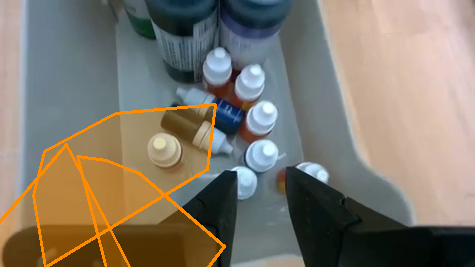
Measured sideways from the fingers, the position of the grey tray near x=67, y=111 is 8.5 centimetres left.
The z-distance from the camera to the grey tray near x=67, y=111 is 10.4 centimetres.
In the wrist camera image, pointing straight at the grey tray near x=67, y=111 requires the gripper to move up.
